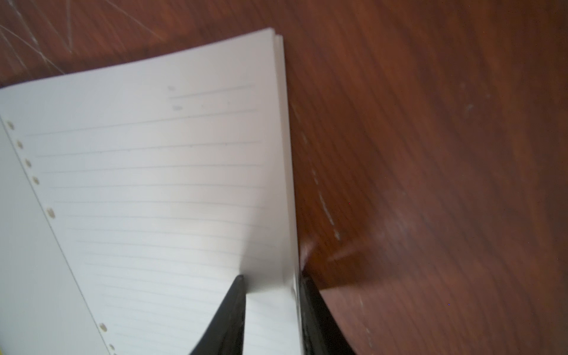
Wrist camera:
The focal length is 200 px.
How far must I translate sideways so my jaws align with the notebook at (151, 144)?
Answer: Left: 2.2 inches.
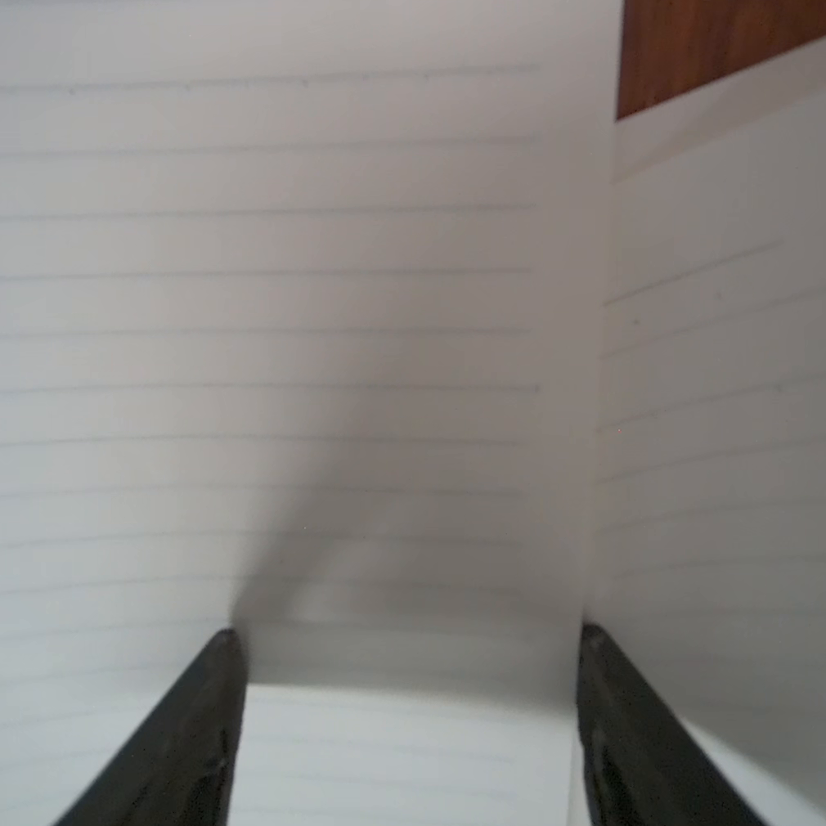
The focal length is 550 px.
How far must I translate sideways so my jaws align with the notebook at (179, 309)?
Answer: Left: 1.4 inches.
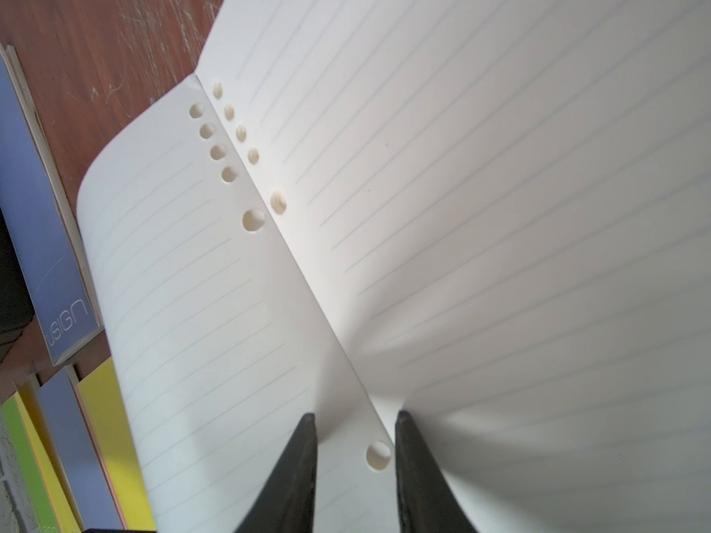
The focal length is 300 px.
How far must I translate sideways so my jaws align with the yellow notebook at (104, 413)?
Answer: Left: 8.0 inches.
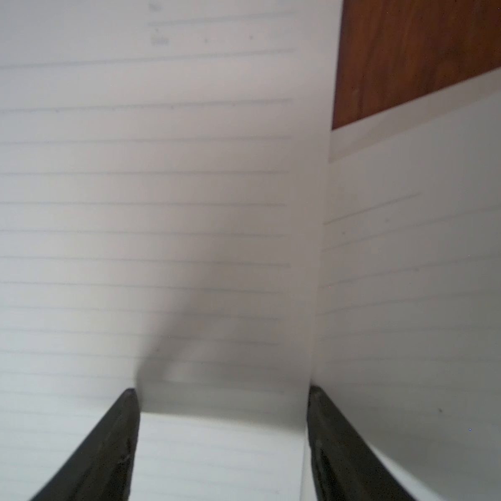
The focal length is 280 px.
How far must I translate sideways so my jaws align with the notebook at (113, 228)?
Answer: Left: 1.3 inches.
